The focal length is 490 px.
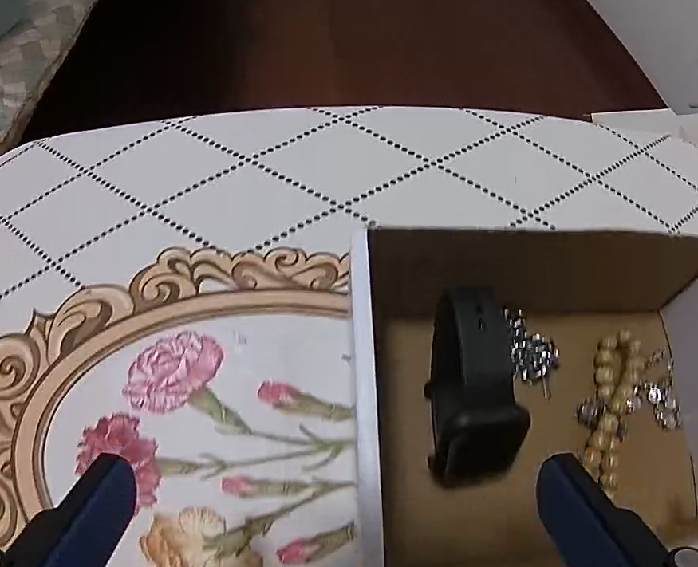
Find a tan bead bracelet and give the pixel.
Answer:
(607, 401)

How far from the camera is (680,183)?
0.940 feet

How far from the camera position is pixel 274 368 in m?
0.216

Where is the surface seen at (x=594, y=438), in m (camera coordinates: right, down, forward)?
(0.108, 0.066, 0.188)

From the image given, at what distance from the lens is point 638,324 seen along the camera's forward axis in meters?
0.229

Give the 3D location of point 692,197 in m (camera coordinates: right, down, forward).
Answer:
(0.242, -0.065, 0.281)

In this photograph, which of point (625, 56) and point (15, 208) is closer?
point (15, 208)

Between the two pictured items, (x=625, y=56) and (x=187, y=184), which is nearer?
(x=187, y=184)

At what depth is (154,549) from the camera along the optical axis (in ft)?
0.569

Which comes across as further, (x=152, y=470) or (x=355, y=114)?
(x=355, y=114)

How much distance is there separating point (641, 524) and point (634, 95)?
1250mm

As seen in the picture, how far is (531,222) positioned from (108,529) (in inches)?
9.78

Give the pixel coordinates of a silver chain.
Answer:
[531, 349]

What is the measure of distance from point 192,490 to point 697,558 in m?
0.186

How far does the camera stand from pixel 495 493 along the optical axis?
0.622ft

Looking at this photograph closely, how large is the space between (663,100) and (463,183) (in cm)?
98.9

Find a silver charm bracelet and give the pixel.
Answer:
(659,399)

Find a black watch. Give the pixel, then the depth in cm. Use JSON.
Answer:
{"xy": [477, 386], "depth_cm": 16.0}

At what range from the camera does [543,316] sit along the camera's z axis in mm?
228

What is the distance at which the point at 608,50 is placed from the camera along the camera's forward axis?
3.525 feet

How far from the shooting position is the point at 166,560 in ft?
0.563

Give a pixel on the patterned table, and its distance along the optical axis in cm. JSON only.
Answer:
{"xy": [248, 170], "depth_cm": 27.1}
